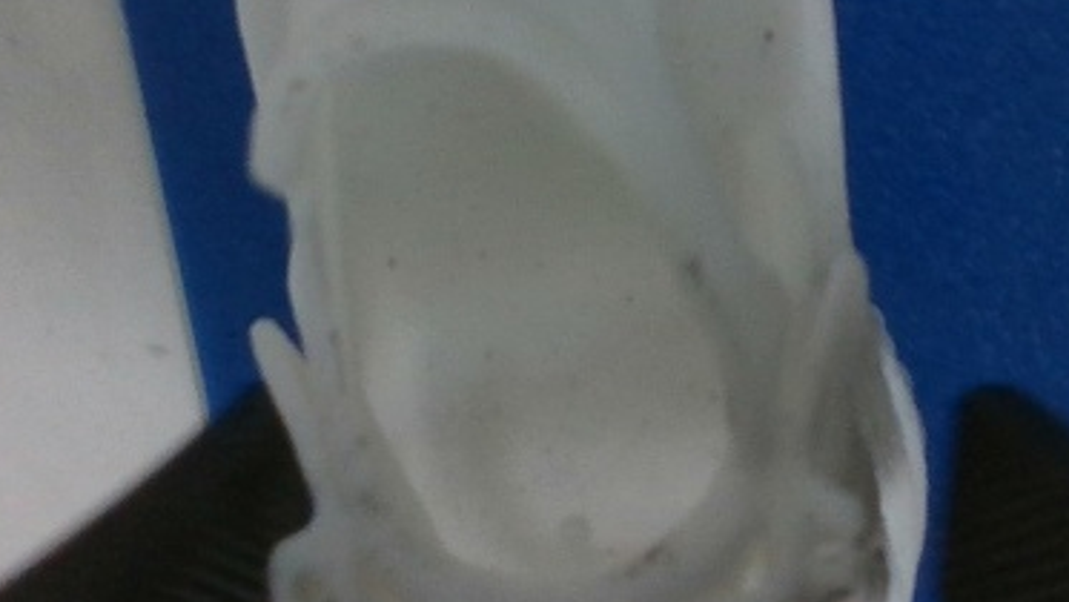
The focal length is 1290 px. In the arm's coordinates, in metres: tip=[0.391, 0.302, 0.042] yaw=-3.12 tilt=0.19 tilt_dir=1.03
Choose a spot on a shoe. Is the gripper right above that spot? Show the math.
Shoe: at (525, 225)
Where the gripper would land: (631, 400)
Error right in the image ≈ -0.012 m
Error up in the image ≈ 0.017 m
Image right, in the arm's axes = (cos(yaw), sin(yaw)) = (cos(-3.12), sin(-3.12)) = (-1.000, -0.022)
Image up, in the arm's axes = (-sin(yaw), cos(yaw)) = (0.022, -1.000)
Move = error right * image right + error up * image up = -0.012 * (-1.000, -0.022) + 0.017 * (0.022, -1.000) = (0.012, -0.017) m
Target = tip + move = (0.391, 0.302) + (0.012, -0.017) = (0.403, 0.285) m
Distance to move = sqrt(0.012^2 + (-0.017)^2) = 0.021 m
Lined up (within 0.02 m)? 0.021 >= 0.02, so no
